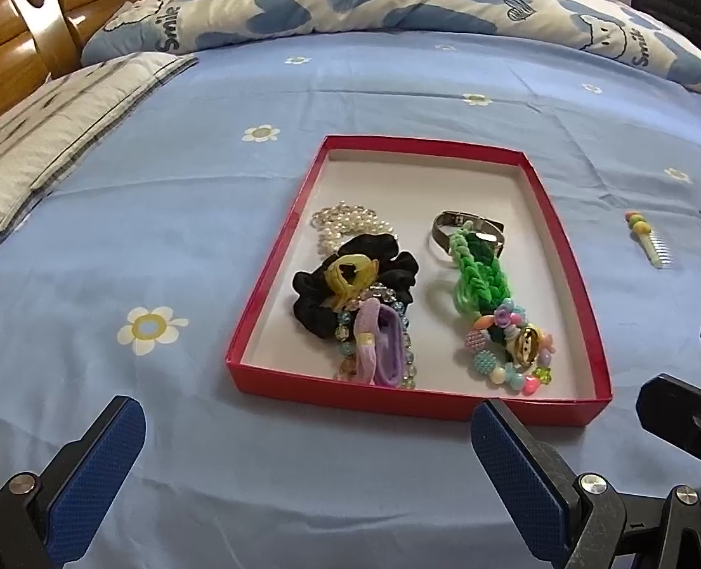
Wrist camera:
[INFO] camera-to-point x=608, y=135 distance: 18.3 inches.
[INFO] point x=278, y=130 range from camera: 17.9 inches.
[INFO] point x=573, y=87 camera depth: 23.5 inches.
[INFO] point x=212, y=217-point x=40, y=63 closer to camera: Point x=212, y=217.
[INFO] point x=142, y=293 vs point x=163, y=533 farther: Point x=142, y=293.
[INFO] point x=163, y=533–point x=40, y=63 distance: 43.4 inches.
